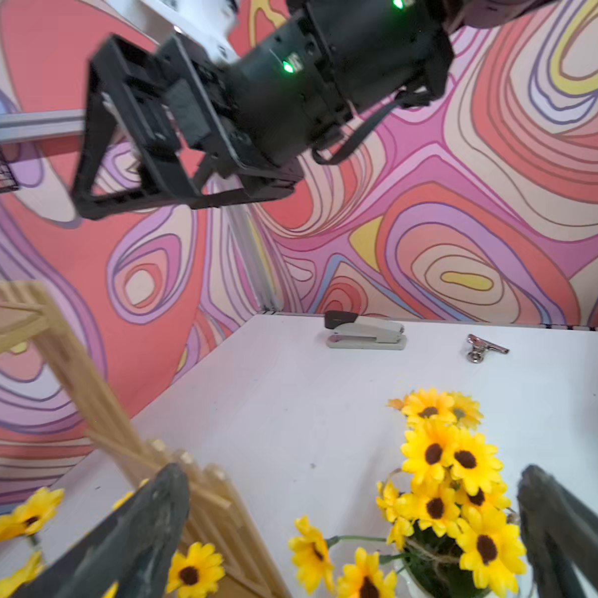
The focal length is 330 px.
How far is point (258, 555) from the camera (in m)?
0.242
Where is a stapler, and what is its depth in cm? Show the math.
Location: (357, 331)
Edges: (329, 329), (403, 331)
Apparent size = sqrt((403 - 329)^2 + (331 - 329)^2) = 74 px
Actual size: about 13.6 cm
Depth = focal length * actual size / apparent size = 330 * 13.6 / 74 = 60.6 cm
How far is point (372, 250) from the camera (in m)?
0.697
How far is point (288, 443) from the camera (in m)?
0.449
